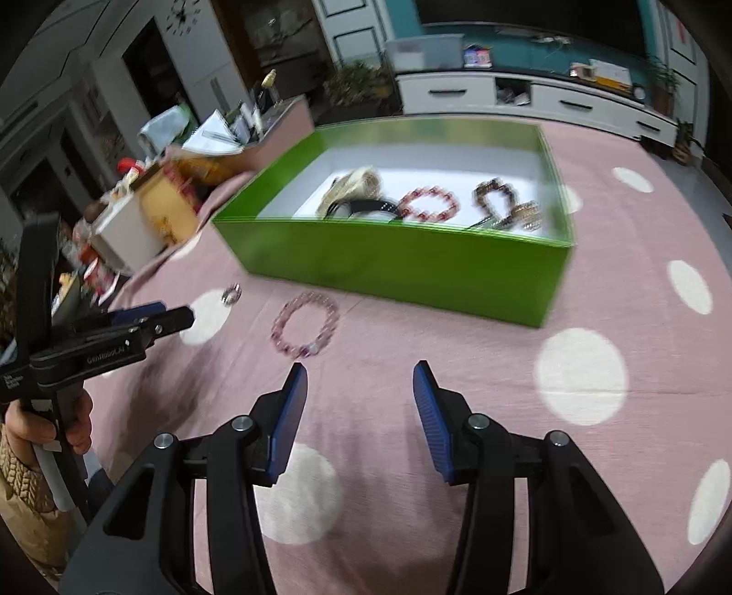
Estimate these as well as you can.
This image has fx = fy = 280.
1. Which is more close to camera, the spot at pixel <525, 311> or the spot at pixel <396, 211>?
It looks like the spot at pixel <525, 311> is nearer.
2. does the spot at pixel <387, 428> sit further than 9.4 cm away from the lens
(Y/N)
Y
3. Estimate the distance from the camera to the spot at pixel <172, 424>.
The spot at pixel <172, 424> sits about 18.2 cm away.
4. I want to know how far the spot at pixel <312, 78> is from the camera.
Somewhere near 279.6 cm.
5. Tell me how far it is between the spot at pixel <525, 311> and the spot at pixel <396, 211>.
I'd say 15.0 cm.
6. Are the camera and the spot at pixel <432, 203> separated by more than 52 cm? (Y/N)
N
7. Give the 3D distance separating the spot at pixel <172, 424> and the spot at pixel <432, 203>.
I get 32.1 cm.
